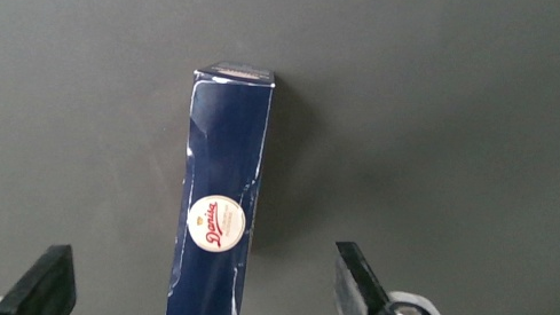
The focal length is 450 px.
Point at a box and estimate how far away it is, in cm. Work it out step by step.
Position in the image: (233, 94)
Endpoints: (182, 199), (254, 209)
Apparent size = sqrt((254 - 182)**2 + (209 - 199)**2) = 73 px
Real size ~ 3.9 cm
Depth = focal length * real size / apparent size = 450 * 3.9 / 73 = 24.0 cm
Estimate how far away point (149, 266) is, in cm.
37.6
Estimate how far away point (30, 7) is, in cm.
35.5
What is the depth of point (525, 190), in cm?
34.6
